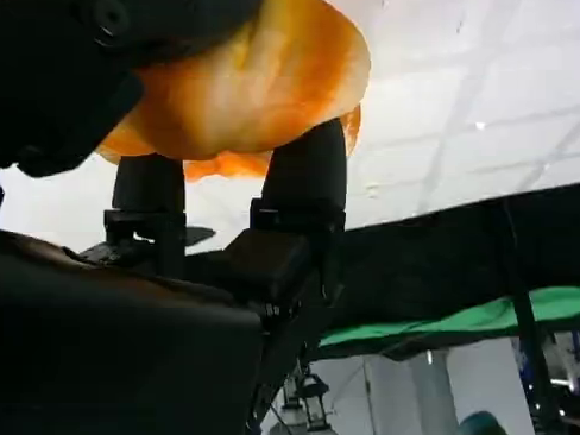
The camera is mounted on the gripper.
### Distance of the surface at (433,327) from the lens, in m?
0.737 m

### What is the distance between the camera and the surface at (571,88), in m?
0.259 m

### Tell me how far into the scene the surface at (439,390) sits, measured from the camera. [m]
1.340 m

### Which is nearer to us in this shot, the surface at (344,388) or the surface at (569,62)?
the surface at (569,62)

